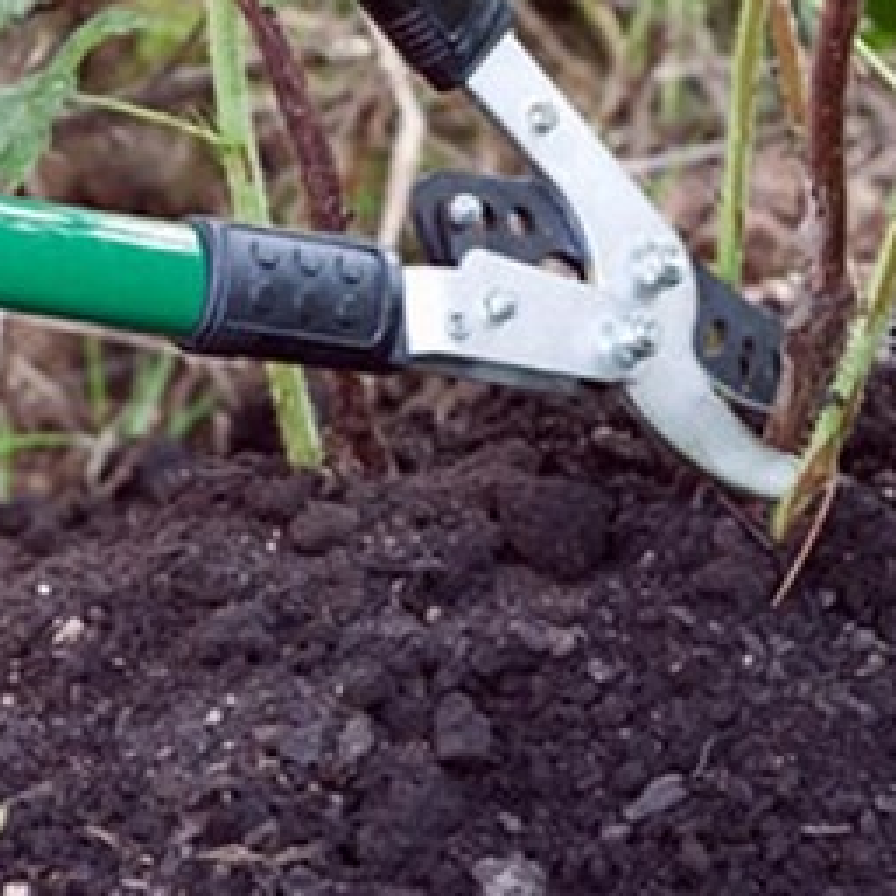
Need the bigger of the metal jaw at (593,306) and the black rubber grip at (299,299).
the metal jaw
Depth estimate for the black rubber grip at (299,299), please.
roughly 1.51 meters
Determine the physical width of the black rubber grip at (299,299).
roughly 0.04 meters
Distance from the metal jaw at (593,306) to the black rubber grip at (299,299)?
roughly 0.12 meters
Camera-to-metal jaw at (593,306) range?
roughly 1.59 meters
